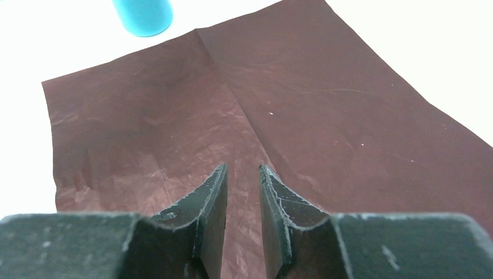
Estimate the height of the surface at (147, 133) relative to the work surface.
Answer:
It's 0.0 centimeters up.
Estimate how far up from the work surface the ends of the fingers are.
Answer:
The tips are 18.2 centimeters up.
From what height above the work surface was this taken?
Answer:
It's 32.3 centimeters up.
